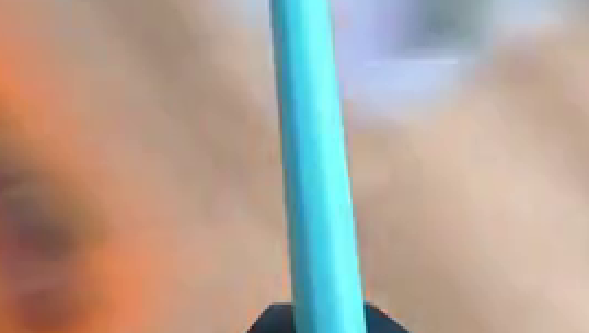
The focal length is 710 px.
Farther one, the spot at pixel x=101, y=196 or the teal pen seen at x=298, y=79?
the spot at pixel x=101, y=196
Farther one, the spot at pixel x=465, y=84 or the spot at pixel x=476, y=301?
the spot at pixel x=465, y=84
Please tell me the depth of the spot at pixel x=548, y=211 as seen from the camera. Report lengths in metres.
0.319 m
